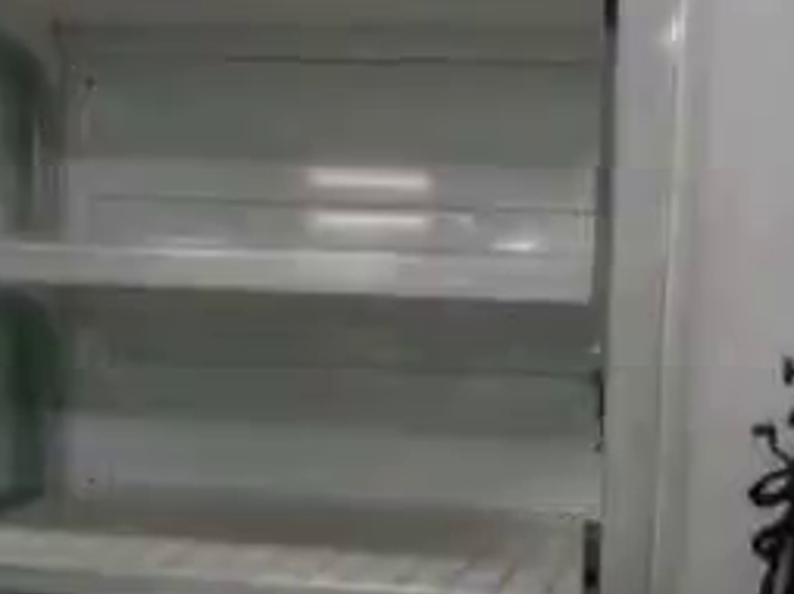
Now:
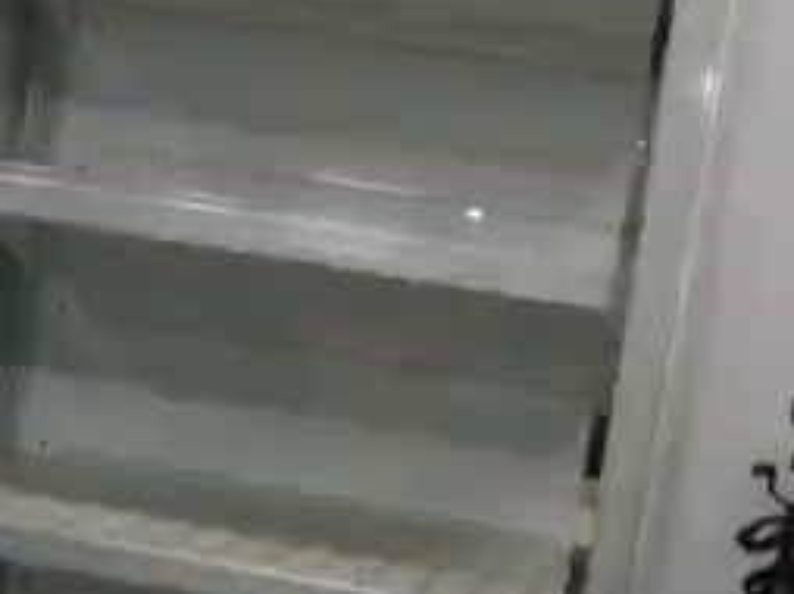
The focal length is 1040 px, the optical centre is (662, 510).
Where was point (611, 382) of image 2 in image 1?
[603, 368]
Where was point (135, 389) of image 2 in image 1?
[169, 421]
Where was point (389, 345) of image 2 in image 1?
[397, 351]
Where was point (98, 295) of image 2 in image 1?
[122, 337]
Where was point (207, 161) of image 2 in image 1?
[205, 196]
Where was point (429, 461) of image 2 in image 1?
[450, 456]
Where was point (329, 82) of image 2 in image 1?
[309, 106]
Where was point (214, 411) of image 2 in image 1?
[243, 432]
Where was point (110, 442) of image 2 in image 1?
[153, 473]
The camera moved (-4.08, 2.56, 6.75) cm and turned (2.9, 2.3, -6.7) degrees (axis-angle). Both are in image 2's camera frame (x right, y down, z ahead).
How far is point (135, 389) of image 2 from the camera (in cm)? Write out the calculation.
Match in image 1: (169, 421)
Lens distortion: small
Without the rotation = (169, 421) rotated by (-2.9, -2.3, 6.7) degrees = (130, 412)
Parallax in y = 412 - 389 = 23 px
Pixels from centre = 412 - 510 = -98 px
Depth = (focal length · move down - pixels from centre · move ahead) / parallax = (1040 · 2.56 - (-98) · 6.75) / 23 = (2662.4 - (-661.5)) / 23 = 3323.9 / 23 = 144.5 cm
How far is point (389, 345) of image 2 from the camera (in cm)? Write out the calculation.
Match in image 1: (397, 351)
Lens distortion: small
Without the rotation = (397, 351) rotated by (-2.9, -2.3, 6.7) degrees = (372, 371)
Parallax in y = 371 - 345 = 26 px
Pixels from centre = 371 - 510 = -139 px
Depth = (focal length · move down - pixels from centre · move ahead) / parallax = (1040 · 2.56 - (-139) · 6.75) / 26 = (2662.4 - (-938.25)) / 26 = 3600.65 / 26 = 138.5 cm
